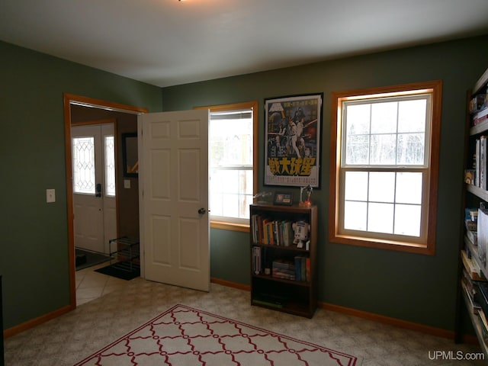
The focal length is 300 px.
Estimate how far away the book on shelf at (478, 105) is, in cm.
214.3
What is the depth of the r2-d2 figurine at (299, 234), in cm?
286.5
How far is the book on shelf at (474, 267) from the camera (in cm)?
199.6
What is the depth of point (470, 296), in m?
2.02
